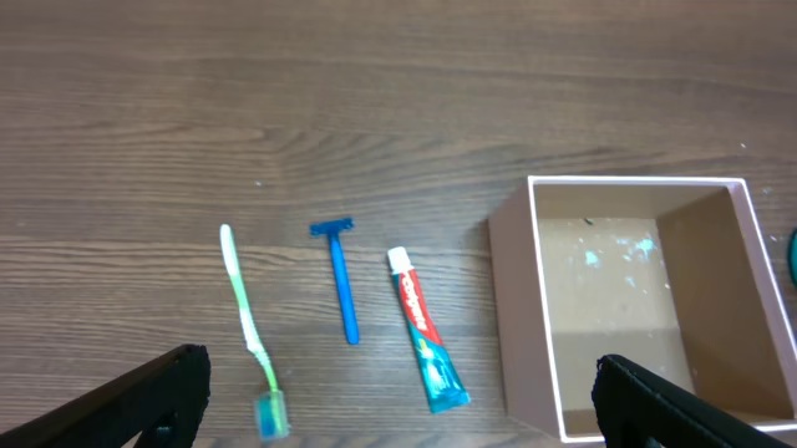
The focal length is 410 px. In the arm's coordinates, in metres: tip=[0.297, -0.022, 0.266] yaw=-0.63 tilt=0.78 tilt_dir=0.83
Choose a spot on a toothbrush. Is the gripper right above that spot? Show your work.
Toothbrush: pixel (269, 405)
Where the gripper would land: (363, 358)
Error right in the image ≈ -0.075 m
Error up in the image ≈ -0.036 m
Image right, in the arm's axes = (cos(yaw), sin(yaw)) = (cos(-0.63), sin(-0.63)) = (0.808, -0.589)
Image up, in the arm's axes = (-sin(yaw), cos(yaw)) = (0.589, 0.808)
Move = error right · image right + error up · image up = -0.075 · (0.808, -0.589) + (-0.036) · (0.589, 0.808) = (-0.082, 0.015) m
Goal = tip + move = (0.297, -0.022) + (-0.082, 0.015) = (0.215, -0.007) m
Distance to move = √((-0.082)² + 0.015²) = 0.083 m
Lined up (within 0.02 m)? 0.083 ≥ 0.02, so no
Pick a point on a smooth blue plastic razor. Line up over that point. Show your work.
Smooth blue plastic razor: pixel (330, 228)
Where the gripper would land: (363, 358)
Error right in the image ≈ -0.035 m
Error up in the image ≈ 0.116 m
Image right, in the arm's axes = (cos(yaw), sin(yaw)) = (cos(-0.63), sin(-0.63)) = (0.808, -0.589)
Image up, in the arm's axes = (-sin(yaw), cos(yaw)) = (0.589, 0.808)
Move = error right · image right + error up · image up = -0.035 · (0.808, -0.589) + 0.116 · (0.589, 0.808) = (0.040, 0.114) m
Goal = tip + move = (0.297, -0.022) + (0.040, 0.114) = (0.337, 0.092) m
Distance to move = √(0.040² + 0.114²) = 0.121 m
Already lined up (within 0.02 m)? 0.121 ≥ 0.02, so no
